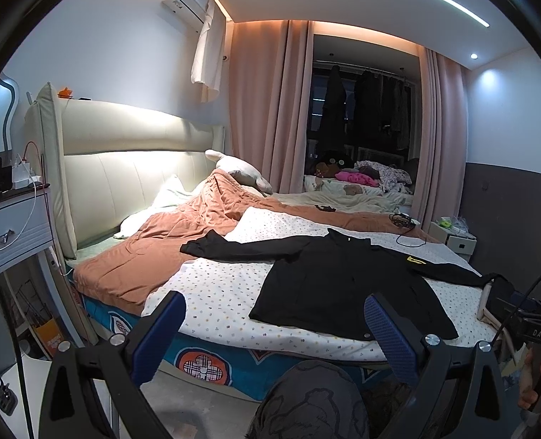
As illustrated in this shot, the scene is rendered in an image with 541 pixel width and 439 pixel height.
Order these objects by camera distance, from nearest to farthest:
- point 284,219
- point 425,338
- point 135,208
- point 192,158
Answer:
point 425,338
point 135,208
point 284,219
point 192,158

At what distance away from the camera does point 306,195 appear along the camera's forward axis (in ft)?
5.283

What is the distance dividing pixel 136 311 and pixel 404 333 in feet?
1.834

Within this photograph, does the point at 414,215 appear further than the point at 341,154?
No

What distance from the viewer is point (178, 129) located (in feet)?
4.257

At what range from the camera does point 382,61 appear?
5.926 ft

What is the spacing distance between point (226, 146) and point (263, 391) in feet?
6.389

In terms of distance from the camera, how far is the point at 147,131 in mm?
996

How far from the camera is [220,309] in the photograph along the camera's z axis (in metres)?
0.467

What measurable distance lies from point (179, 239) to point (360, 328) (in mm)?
745

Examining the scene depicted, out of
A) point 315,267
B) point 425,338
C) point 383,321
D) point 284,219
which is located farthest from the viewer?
point 284,219

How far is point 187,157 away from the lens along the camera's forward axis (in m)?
1.446

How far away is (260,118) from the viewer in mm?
1799

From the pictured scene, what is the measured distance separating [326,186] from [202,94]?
4.510ft

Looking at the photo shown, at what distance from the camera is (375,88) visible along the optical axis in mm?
1852

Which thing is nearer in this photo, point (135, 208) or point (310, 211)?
point (135, 208)

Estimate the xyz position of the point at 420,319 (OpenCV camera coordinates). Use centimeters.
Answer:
(38.6, 25.1, 42.1)

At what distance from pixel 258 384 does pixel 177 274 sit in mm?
384

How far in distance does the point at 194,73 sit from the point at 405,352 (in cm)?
153.7

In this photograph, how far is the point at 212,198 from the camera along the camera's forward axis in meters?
1.191

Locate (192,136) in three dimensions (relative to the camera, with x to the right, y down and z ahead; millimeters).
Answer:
(-582, -629, 1490)

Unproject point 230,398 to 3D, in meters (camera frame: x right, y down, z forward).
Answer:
(-0.145, 0.634, 0.576)
